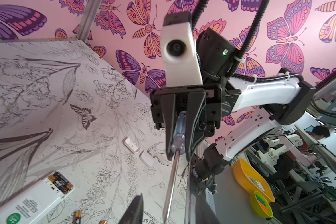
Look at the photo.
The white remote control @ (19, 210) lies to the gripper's left.
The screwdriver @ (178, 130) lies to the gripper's right.
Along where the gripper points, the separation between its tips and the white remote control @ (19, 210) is 9.1 cm.
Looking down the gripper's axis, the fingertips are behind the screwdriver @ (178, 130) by 8.2 cm.
